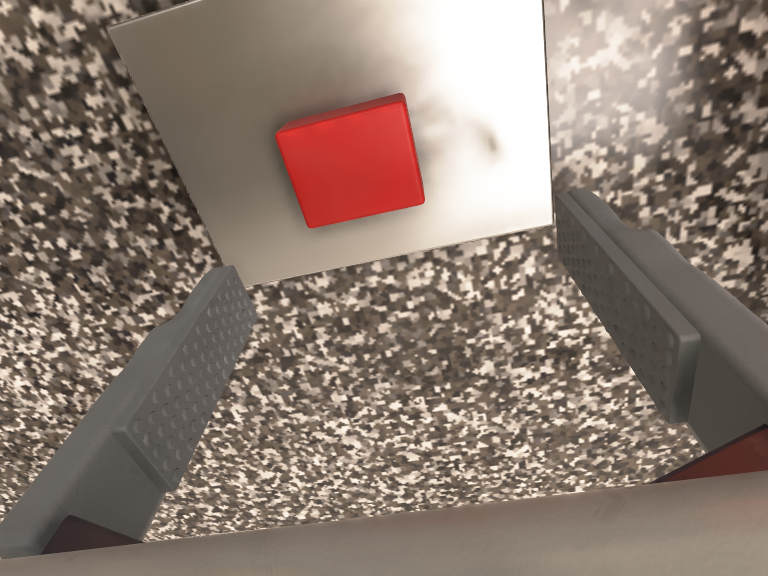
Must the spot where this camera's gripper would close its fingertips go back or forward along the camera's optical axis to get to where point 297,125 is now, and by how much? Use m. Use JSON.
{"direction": "forward", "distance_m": 0.019}

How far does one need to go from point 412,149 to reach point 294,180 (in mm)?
47

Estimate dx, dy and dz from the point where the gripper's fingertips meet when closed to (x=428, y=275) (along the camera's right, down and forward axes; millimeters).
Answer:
(21, 2, 92)

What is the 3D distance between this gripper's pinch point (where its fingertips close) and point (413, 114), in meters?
0.069

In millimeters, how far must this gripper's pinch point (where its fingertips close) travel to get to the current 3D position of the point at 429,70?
79

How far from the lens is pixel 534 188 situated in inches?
7.56

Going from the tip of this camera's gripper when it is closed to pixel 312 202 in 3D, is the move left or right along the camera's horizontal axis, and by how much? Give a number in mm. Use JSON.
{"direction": "left", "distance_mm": 31}

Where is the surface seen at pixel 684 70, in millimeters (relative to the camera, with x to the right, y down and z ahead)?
(124, -90, 182)

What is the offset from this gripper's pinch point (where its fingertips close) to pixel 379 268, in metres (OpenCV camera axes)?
(-0.005, -0.001, 0.091)

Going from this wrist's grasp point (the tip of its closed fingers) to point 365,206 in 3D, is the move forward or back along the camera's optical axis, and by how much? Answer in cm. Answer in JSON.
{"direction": "forward", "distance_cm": 3.0}

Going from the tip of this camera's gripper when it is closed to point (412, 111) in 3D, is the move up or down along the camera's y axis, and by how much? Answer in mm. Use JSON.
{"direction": "up", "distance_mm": 62}

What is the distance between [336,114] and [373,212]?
0.128ft

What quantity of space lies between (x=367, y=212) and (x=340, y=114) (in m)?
0.038

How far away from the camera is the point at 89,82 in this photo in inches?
7.58

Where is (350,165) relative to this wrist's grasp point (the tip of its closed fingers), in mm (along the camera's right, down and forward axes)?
(-16, -38, 22)

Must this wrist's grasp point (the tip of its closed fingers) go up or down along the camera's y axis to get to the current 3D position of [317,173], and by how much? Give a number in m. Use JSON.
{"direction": "up", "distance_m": 0.035}

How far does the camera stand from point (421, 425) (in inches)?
11.83

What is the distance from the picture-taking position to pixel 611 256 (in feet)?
0.322

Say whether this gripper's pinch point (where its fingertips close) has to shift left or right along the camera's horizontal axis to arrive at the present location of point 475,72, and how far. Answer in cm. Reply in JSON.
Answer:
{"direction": "right", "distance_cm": 3.2}

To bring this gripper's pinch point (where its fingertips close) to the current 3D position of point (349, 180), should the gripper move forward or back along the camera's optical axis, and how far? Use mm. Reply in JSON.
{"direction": "forward", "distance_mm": 25}
